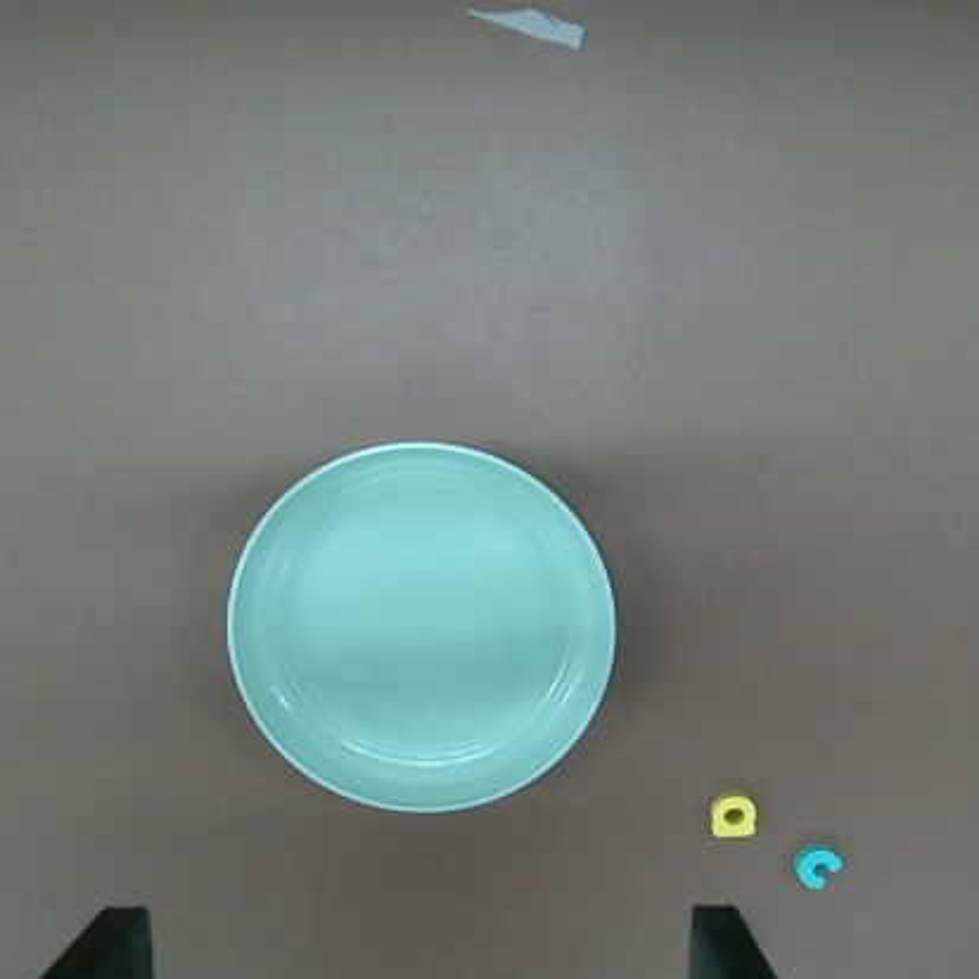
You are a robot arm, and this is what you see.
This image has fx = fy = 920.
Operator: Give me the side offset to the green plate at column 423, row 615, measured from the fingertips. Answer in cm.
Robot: left by 2.1 cm
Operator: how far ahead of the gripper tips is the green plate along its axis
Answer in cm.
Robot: roughly 33.0 cm
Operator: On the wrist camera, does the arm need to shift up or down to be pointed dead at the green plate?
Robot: up
